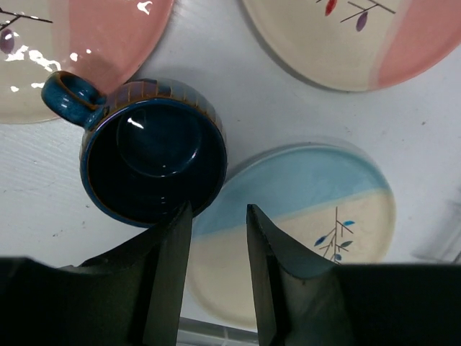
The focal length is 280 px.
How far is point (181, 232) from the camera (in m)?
0.119
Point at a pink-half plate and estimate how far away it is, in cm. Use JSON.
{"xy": [98, 40], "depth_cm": 16.6}
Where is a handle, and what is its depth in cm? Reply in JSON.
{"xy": [68, 94], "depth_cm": 13.2}
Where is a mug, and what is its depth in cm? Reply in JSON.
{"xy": [154, 153], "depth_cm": 20.1}
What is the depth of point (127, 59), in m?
0.172
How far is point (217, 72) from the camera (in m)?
0.195
